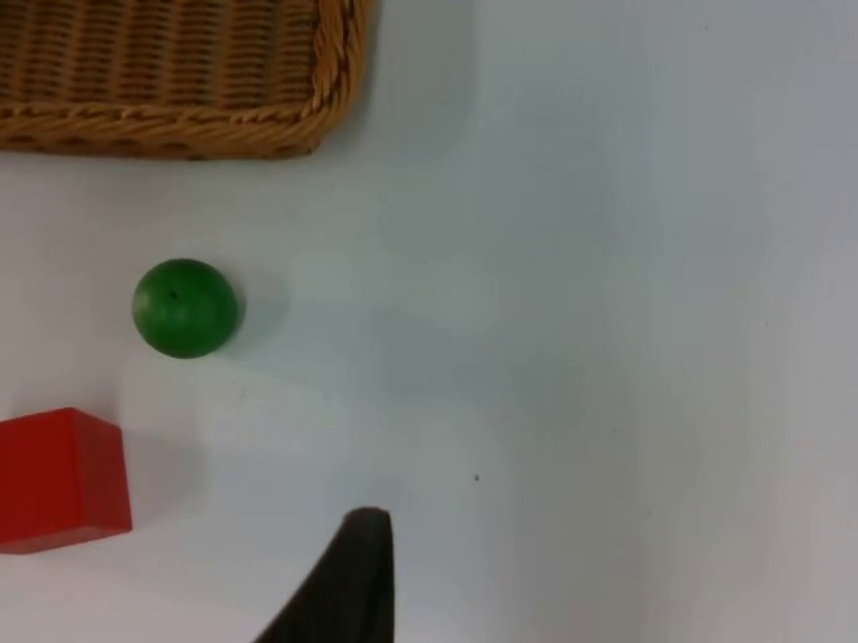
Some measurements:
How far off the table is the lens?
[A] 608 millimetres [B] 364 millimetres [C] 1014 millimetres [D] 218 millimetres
B
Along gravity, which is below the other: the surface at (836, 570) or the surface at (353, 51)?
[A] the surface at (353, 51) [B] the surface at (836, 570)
B
